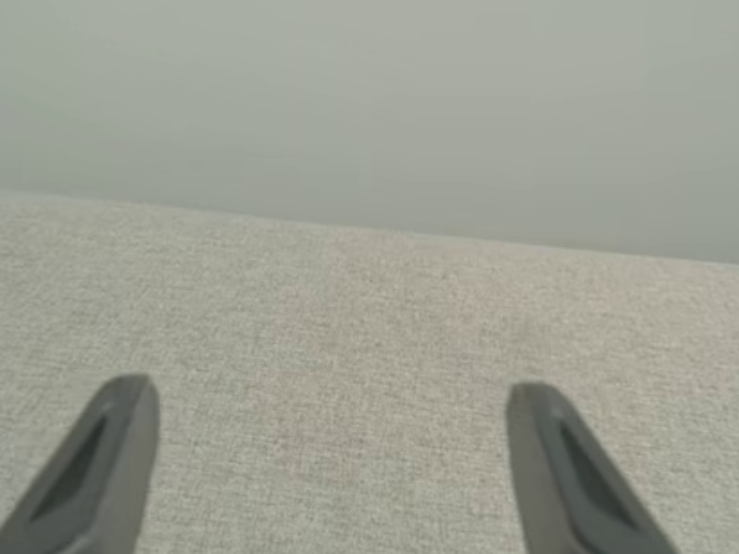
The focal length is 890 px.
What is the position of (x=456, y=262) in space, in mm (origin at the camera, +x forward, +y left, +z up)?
(441, -43, 6)

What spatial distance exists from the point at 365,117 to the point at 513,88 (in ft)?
0.357

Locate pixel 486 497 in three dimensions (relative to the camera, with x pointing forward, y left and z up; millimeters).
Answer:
(293, -39, -74)

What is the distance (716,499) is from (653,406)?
48 mm

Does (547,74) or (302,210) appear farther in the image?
(302,210)

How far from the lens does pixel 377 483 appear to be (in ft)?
0.963

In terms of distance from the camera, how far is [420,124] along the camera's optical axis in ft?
2.170

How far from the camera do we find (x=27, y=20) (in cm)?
65.1

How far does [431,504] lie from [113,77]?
494mm

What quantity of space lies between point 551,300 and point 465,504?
14.8 centimetres

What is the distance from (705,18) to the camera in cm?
60.0

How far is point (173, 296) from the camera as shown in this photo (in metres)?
0.381

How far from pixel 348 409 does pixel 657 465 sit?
111 mm

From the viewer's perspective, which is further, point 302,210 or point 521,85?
point 302,210

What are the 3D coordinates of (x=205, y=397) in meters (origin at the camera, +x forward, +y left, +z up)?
(0.322, 0.061, -0.045)

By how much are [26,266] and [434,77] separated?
349 mm

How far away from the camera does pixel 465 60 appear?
632 millimetres

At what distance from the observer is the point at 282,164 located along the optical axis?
0.693 m

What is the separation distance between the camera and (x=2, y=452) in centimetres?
28.8

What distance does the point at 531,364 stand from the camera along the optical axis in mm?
359
